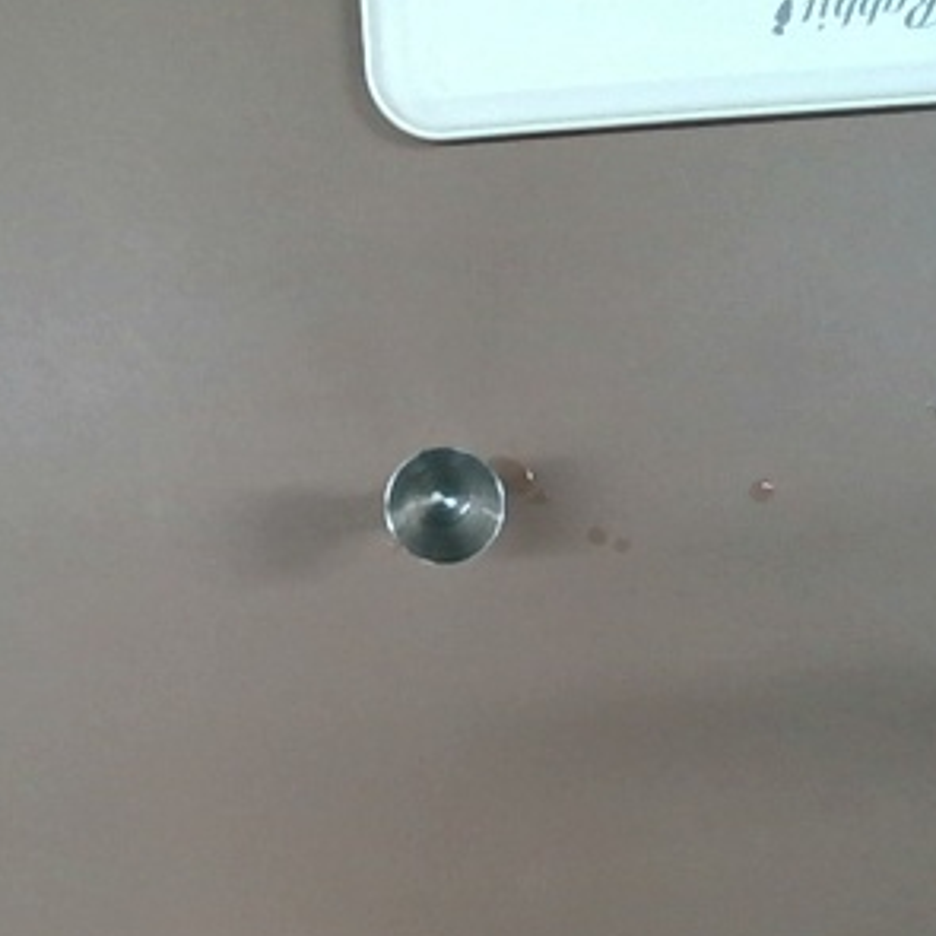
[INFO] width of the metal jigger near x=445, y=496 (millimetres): 59
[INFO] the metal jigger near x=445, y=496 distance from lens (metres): 0.60
